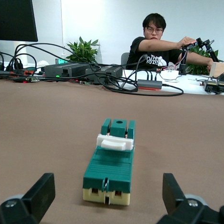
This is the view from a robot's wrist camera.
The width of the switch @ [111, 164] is 4.3 centimeters.
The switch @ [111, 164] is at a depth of 18.2 centimeters.
